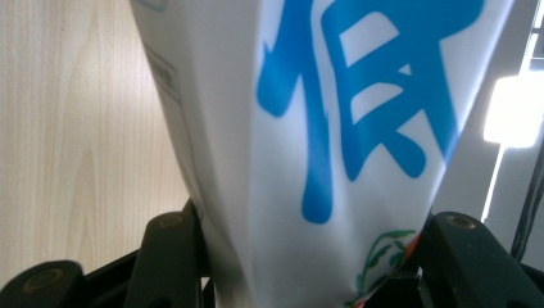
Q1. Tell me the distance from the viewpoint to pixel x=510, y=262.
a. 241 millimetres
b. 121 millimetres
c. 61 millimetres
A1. c

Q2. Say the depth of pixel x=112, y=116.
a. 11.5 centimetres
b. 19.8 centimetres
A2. b

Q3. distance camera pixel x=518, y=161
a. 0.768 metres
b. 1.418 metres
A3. b

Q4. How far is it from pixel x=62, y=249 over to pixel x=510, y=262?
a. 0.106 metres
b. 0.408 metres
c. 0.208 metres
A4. c

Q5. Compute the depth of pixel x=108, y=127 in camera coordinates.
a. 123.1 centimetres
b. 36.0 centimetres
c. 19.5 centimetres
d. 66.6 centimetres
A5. c

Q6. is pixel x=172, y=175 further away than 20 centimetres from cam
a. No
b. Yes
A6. b

